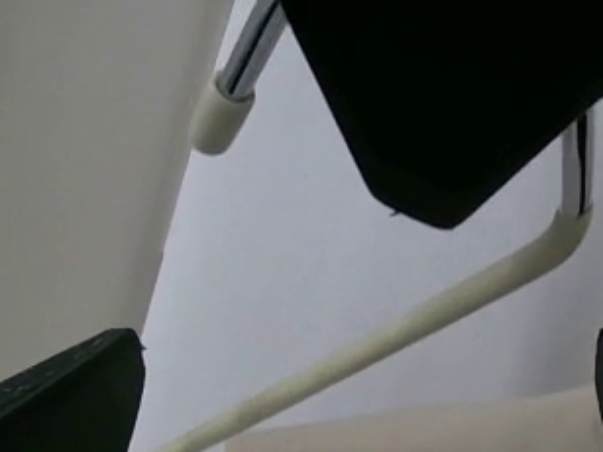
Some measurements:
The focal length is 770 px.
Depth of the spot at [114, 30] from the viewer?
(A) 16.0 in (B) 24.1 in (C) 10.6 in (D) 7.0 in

(B)

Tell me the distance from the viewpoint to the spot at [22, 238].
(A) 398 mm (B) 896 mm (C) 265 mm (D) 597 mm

(D)

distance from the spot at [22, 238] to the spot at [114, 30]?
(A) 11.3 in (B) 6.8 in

(B)

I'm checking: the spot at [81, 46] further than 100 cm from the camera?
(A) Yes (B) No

(B)

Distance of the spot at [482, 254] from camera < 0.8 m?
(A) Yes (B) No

(A)

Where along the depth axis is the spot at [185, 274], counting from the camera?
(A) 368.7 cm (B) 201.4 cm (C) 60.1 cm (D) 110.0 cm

(C)

